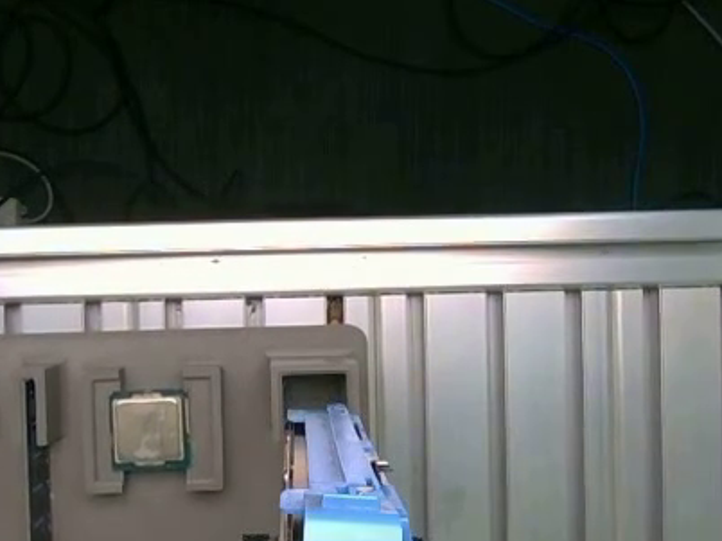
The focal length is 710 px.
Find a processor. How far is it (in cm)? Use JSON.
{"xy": [153, 430], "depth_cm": 33.2}
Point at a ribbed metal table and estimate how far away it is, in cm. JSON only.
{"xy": [584, 444], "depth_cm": 35.8}
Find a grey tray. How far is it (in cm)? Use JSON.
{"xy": [44, 358], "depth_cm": 34.1}
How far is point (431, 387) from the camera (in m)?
0.356
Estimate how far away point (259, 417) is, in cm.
34.3
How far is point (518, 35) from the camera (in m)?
1.208
